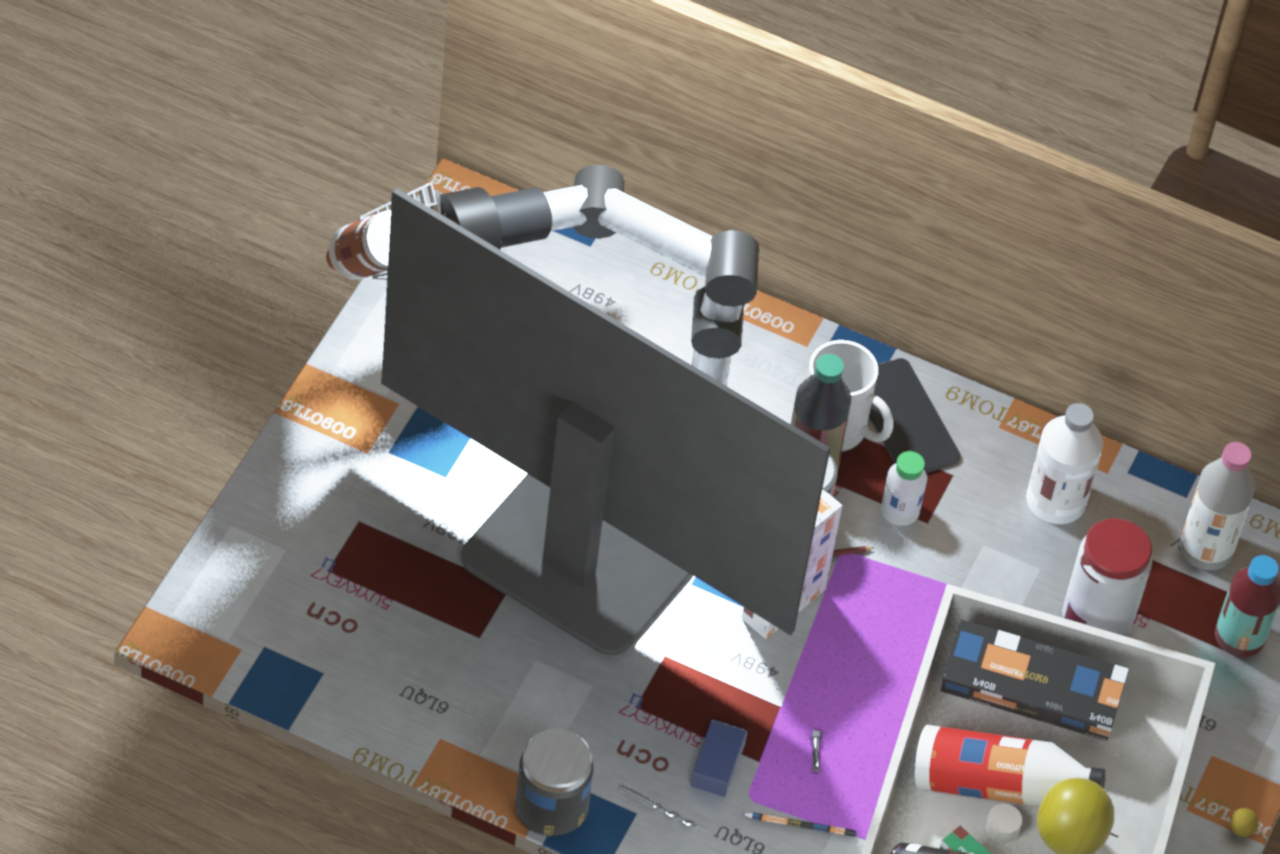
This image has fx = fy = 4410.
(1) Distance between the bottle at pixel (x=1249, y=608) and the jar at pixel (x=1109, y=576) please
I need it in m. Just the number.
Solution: 0.16
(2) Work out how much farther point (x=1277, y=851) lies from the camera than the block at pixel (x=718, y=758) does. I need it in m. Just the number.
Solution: 0.80
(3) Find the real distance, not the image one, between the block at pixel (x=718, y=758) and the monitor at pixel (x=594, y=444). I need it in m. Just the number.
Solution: 0.37
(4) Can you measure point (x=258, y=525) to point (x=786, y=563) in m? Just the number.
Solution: 0.62
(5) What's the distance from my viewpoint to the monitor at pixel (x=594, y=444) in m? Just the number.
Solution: 4.61
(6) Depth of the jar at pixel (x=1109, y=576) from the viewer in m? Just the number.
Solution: 4.73
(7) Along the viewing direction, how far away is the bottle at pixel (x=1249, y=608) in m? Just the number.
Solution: 4.77
